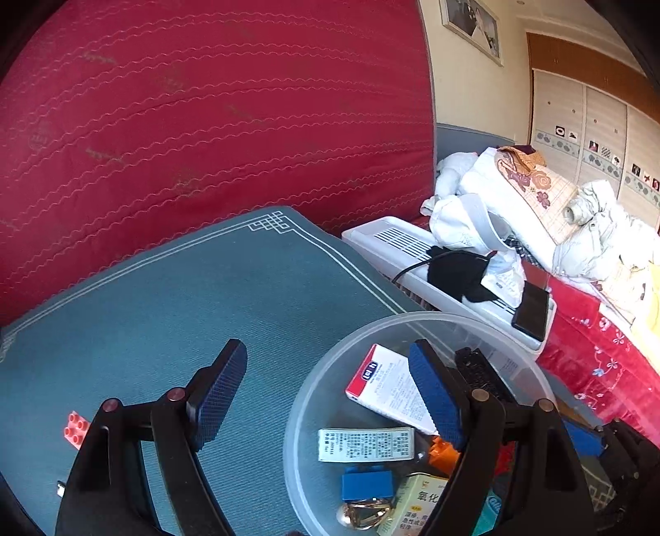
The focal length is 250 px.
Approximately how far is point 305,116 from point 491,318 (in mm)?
610

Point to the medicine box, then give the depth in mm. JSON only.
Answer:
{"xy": [388, 388], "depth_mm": 170}

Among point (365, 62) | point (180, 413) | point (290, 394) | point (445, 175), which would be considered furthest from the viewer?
point (445, 175)

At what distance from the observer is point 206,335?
0.251 metres

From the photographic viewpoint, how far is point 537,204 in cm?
74.6

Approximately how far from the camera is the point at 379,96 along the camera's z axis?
63.6cm

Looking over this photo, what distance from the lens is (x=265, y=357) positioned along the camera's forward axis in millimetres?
232

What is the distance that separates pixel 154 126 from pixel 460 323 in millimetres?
587

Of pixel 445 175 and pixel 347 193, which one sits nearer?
pixel 347 193

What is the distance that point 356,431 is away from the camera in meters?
0.147

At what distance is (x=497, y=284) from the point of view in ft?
1.309

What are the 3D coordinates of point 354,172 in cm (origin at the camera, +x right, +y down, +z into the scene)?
(8.4, -30.3, 69.6)

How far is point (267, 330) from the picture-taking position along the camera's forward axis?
259mm

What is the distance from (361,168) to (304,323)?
58.9cm

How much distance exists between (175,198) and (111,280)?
214 millimetres

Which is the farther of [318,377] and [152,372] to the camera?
[152,372]

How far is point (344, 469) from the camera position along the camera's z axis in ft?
0.421

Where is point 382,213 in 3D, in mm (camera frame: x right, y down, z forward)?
(193, -214, 838)

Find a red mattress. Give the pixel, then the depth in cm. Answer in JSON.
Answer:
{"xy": [206, 124], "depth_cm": 41.4}
